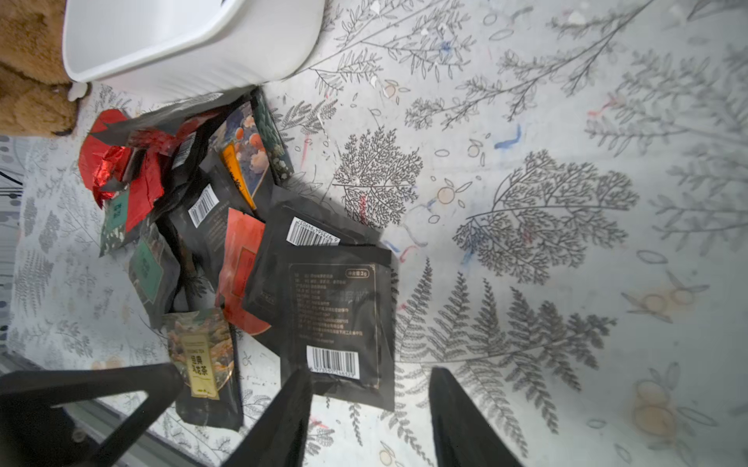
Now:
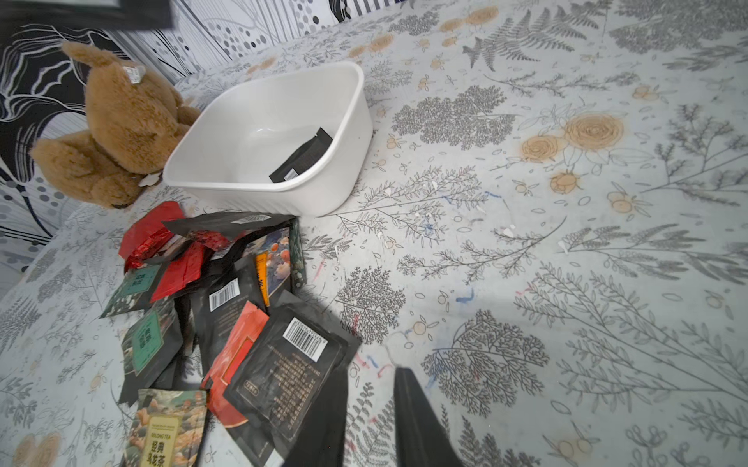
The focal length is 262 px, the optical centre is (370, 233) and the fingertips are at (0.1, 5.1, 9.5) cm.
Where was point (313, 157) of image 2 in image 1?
out of view
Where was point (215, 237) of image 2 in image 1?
[161, 138]
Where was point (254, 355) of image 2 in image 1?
[262, 265]
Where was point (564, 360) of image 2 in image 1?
[662, 195]
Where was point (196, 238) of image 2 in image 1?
[140, 145]
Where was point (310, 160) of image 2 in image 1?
out of view
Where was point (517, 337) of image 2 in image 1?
[589, 178]
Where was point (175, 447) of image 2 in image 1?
[211, 358]
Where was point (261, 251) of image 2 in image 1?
[226, 144]
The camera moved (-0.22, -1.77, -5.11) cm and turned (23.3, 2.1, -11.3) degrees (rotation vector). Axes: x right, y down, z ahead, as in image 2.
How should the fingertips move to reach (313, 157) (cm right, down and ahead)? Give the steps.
Same point in image 1: out of view, so can't triangulate
Depth ≈ 31.1 cm
Right of the camera ≈ -6.8 cm
Down from the camera ≈ -8.4 cm
From the fingertips = (right, down, depth) - fingertips = (-6.8, -8.4, 31.1) - (0.1, 5.1, 9.5) = (-6.9, -13.5, 21.6) cm
Would closing now pinch that exact spot? no
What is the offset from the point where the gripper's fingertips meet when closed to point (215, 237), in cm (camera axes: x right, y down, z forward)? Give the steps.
Same point in image 1: (161, 138)
Lens distortion: small, but non-square pixels can throw off triangulation
Depth ≈ 24.8 cm
Right of the camera = (x - centre x) · depth / focal length = (215 - 370) · 24.8 / 262 = -14.7 cm
Down from the camera = (y - centre y) · depth / focal length = (237 - 233) · 24.8 / 262 = 0.4 cm
From the fingertips = (right, down, depth) - fingertips = (-14.7, 0.4, 24.8) - (0.1, 5.1, 9.5) = (-14.8, -4.7, 15.3) cm
Would closing now pinch that exact spot? no
